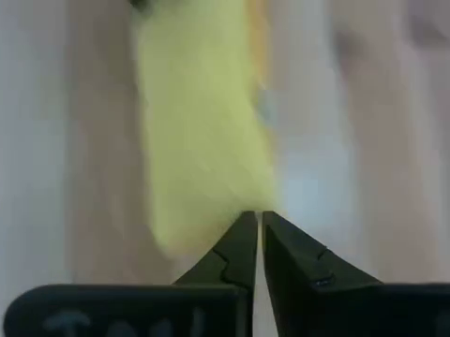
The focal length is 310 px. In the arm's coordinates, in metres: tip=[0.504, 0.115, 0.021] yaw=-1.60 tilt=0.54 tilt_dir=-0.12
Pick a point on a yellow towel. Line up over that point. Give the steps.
Yellow towel: pixel (212, 181)
Spot straight below the gripper: (247, 222)
Gap right in the image ≈ -0.017 m
Gap up in the image ≈ 0.019 m
Image right, in the arm's axes = (cos(yaw), sin(yaw)) = (cos(-1.60), sin(-1.60)) = (-0.029, -1.000)
Image up, in the arm's axes = (-sin(yaw), cos(yaw)) = (1.000, -0.029)
Move = gap right × image right + gap up × image up = -0.017 × (-0.029, -1.000) + 0.019 × (1.000, -0.029) = (0.019, 0.016) m
Target = tip + move = (0.504, 0.115) + (0.019, 0.016) = (0.523, 0.131) m
Distance to move = √(0.019² + 0.016²) = 0.025 m
Lined up to begin with (within 0.02 m)? 0.025 ≥ 0.02, so no
